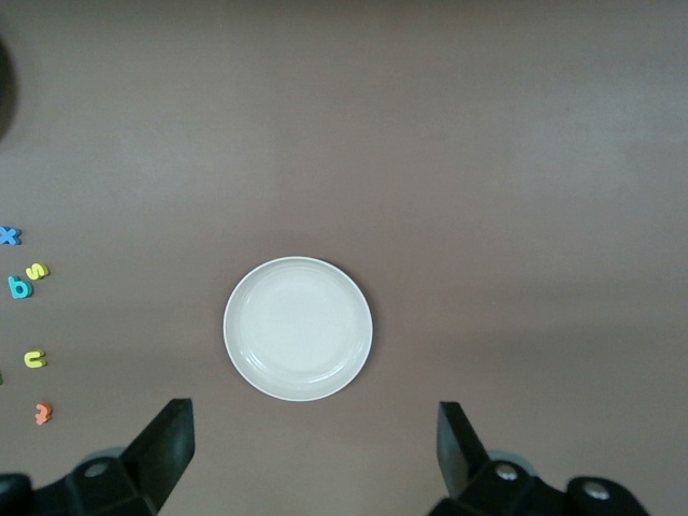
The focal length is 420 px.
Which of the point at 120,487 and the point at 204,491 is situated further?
the point at 204,491

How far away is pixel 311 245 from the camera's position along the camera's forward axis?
0.560 metres

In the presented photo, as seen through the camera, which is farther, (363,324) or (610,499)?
(363,324)

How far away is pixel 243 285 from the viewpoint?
553mm

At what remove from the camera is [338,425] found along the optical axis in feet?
1.943

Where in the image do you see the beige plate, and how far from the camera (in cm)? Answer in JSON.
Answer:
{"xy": [298, 328], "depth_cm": 57.1}

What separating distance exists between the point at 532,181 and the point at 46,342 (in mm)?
712

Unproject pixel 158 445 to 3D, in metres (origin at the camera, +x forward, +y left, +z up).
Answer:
(0.121, 0.055, -0.055)

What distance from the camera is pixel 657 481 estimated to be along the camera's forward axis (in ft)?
1.907

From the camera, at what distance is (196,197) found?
558 mm

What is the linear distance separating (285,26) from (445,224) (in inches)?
12.80

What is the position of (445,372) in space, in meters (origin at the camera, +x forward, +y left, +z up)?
(0.575, -0.137, -0.156)

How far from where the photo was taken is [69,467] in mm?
620

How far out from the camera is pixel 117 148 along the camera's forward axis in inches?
21.78

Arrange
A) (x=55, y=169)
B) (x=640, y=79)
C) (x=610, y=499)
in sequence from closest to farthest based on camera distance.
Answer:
(x=610, y=499), (x=640, y=79), (x=55, y=169)

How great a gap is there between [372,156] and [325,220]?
10.4cm

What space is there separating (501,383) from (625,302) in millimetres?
196

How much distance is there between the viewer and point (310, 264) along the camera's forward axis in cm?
55.1
